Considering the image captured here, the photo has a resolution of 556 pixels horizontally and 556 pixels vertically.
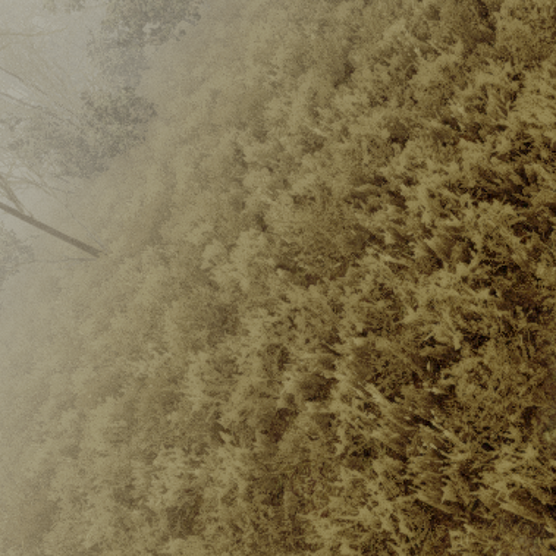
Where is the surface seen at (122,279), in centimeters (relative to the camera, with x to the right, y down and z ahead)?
(-284, -5, 913)

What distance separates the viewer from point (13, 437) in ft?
32.9

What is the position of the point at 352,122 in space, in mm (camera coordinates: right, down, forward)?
(967, -2014, 5758)

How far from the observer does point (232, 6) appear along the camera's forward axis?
39.9 feet

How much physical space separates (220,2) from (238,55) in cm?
508

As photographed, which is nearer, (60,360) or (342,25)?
(342,25)

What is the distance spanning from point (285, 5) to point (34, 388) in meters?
9.46

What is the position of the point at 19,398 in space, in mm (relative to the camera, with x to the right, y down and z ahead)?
(-5265, 2370, 10740)

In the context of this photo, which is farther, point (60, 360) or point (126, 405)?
point (60, 360)

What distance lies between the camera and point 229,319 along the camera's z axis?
6.45 metres

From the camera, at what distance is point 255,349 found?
16.6ft

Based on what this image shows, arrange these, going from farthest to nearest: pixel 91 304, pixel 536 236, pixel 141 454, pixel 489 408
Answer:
pixel 91 304
pixel 141 454
pixel 536 236
pixel 489 408

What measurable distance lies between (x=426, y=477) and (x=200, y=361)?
3011 mm

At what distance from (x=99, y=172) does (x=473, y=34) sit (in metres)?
13.8

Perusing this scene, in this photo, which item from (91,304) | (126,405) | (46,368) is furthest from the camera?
(46,368)

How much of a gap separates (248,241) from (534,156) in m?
3.30

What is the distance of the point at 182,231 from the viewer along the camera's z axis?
24.9ft

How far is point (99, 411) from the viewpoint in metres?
6.88

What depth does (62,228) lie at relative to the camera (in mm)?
16349

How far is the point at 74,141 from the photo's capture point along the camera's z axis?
15581 millimetres

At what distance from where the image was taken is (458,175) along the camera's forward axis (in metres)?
3.70

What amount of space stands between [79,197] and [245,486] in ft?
48.5

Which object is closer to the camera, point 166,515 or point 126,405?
point 166,515
